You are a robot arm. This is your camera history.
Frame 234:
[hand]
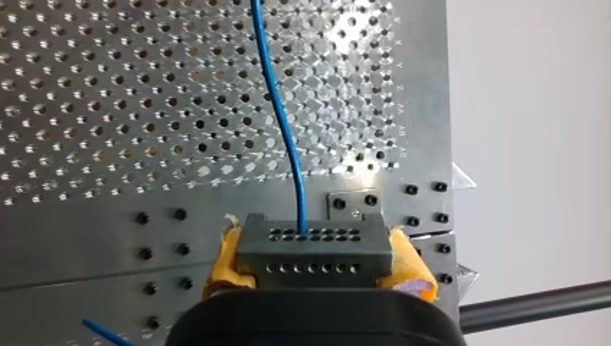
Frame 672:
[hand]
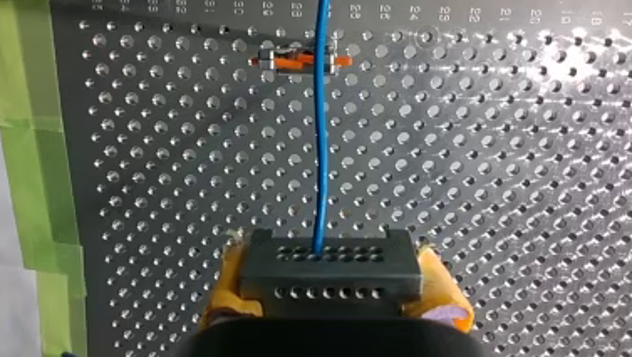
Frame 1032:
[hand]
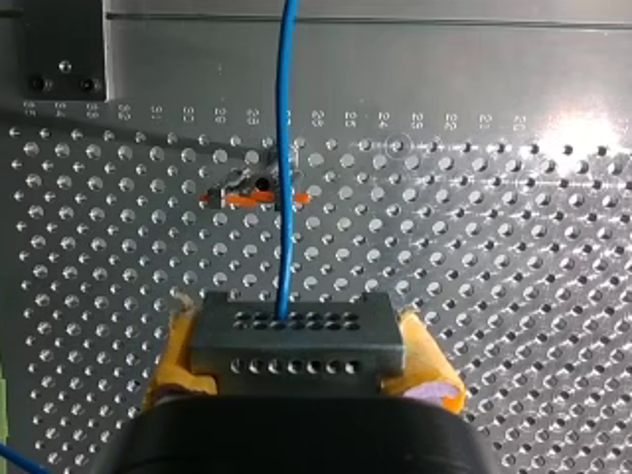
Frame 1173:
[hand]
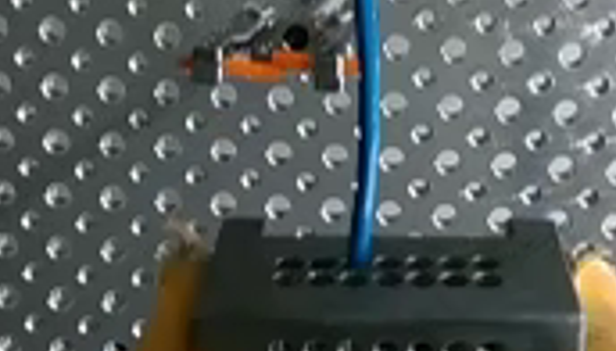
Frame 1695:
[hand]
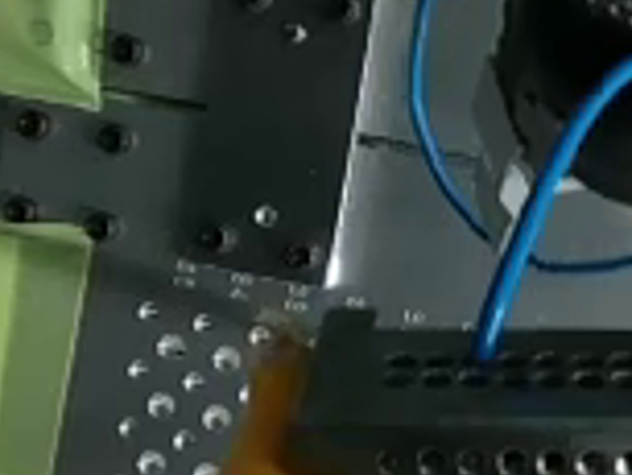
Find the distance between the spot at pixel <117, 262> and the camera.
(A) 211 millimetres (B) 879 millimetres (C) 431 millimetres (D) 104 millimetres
C
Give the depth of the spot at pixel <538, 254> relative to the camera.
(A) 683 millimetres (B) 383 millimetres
B
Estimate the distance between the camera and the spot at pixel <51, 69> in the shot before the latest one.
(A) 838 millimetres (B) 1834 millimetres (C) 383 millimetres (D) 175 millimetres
C
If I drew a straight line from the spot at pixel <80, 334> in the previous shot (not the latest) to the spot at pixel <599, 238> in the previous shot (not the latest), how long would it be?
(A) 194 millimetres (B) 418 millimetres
A
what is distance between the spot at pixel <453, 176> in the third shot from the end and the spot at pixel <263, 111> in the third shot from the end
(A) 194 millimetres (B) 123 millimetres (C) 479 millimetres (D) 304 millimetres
B
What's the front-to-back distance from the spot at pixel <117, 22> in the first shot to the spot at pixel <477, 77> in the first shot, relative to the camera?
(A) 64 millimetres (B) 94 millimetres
B
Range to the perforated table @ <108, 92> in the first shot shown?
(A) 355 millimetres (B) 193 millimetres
A
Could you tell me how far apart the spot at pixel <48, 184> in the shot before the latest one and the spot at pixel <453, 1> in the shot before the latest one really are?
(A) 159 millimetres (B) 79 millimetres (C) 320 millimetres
A
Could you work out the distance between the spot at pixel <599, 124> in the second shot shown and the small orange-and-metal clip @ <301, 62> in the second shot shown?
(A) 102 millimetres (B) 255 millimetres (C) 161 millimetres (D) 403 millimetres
B
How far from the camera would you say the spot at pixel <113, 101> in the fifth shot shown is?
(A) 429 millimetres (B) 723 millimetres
A
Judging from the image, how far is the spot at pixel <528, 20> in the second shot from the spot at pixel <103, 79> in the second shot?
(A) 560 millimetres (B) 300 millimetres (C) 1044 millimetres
B
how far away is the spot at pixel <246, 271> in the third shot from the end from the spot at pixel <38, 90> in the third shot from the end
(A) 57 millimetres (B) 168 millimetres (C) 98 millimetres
B
